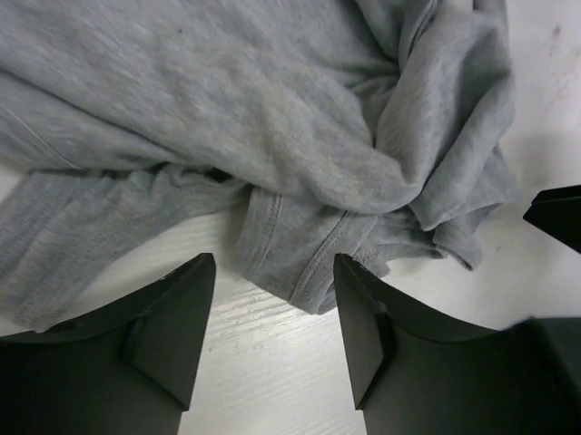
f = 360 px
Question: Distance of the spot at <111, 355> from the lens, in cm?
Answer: The spot at <111, 355> sits about 6.5 centimetres away.

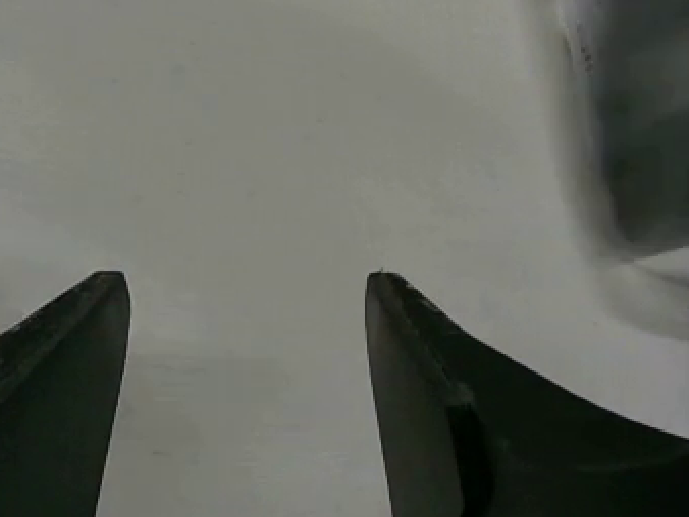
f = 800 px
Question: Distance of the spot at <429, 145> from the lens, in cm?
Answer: The spot at <429, 145> sits about 51.7 centimetres away.

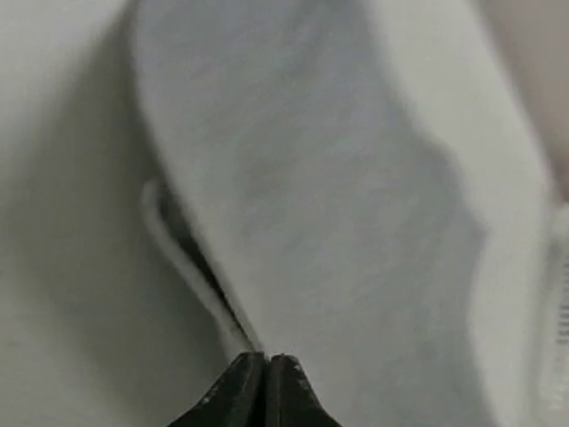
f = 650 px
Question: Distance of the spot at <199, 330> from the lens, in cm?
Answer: The spot at <199, 330> sits about 28.8 centimetres away.

